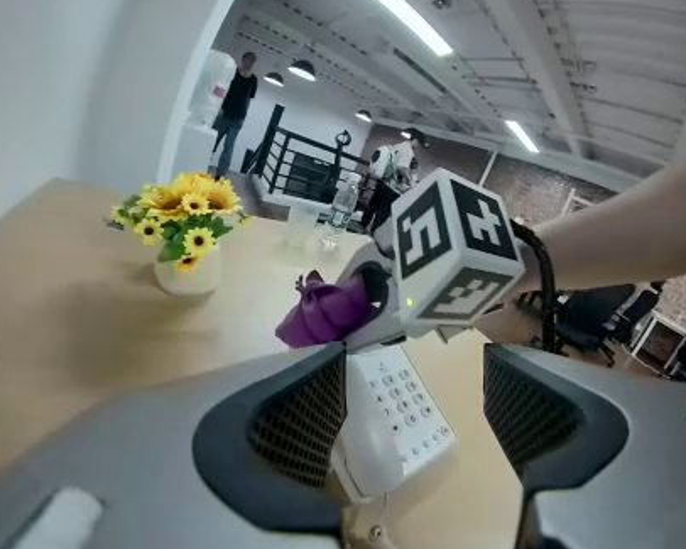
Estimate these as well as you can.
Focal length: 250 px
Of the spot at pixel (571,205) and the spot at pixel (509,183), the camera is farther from the spot at pixel (509,183).
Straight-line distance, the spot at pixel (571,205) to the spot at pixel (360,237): four hundred fifty-nine centimetres.
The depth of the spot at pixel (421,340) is fifty-one centimetres.
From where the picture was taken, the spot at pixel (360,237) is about ninety-eight centimetres away.
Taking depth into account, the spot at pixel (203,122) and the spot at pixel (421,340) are one hundred seventy-seven centimetres apart.
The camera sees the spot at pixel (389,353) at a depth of thirty-six centimetres.
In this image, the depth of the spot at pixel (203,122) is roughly one hundred forty-two centimetres.
